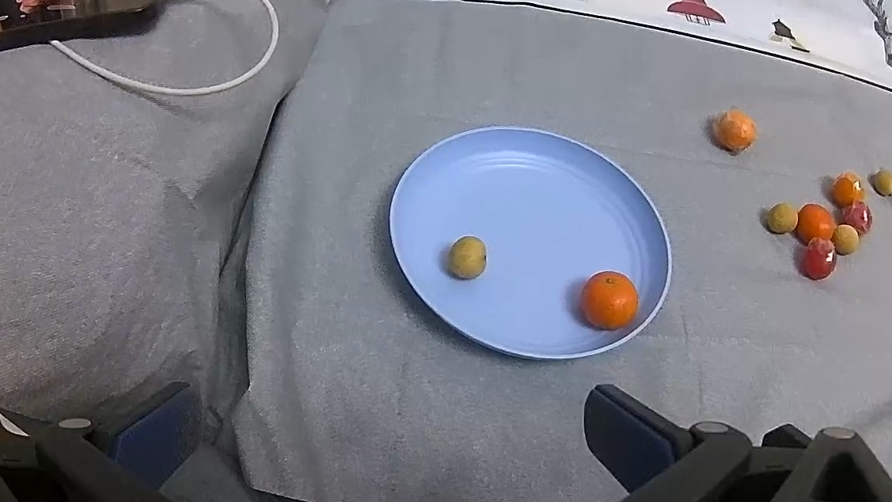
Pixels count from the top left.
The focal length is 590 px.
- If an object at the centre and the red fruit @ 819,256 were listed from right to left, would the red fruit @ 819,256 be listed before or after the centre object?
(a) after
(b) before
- b
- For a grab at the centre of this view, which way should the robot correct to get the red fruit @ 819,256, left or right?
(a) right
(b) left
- a
